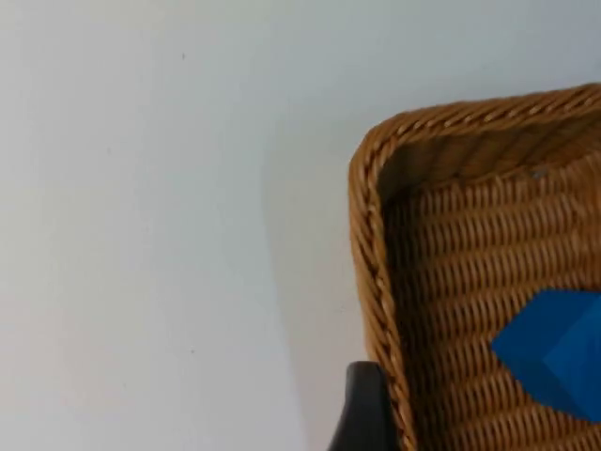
- Quick one: depth of the blue cube near (559,362)?
A) 0.613 meters
B) 0.296 meters
- B) 0.296 meters
- what is distance between the spot at pixel (69,47) and the spot at pixel (160,108)
A) 0.096 meters
B) 0.052 meters
C) 0.028 meters
- B) 0.052 meters
- Distance of the spot at pixel (69,47) from the lens?
A) 1.044 meters
B) 0.553 meters
C) 0.293 meters
- C) 0.293 meters
- Camera-to-spot at pixel (452,355) range?
A) 0.339 meters
B) 0.186 meters
- A) 0.339 meters
- What's the z-distance of the spot at pixel (497,408) from the camera?
A) 0.346 meters
B) 0.607 meters
- A) 0.346 meters
- Is it the case that the spot at pixel (512,258) lies farther from the camera than the spot at pixel (130,113)?
A) Yes
B) No
- A) Yes
- In three-dimensional space, how far apart are the spot at pixel (130,113) and the blue cube near (559,362)?
A) 0.480 meters
B) 0.904 meters
C) 0.255 meters
- C) 0.255 meters
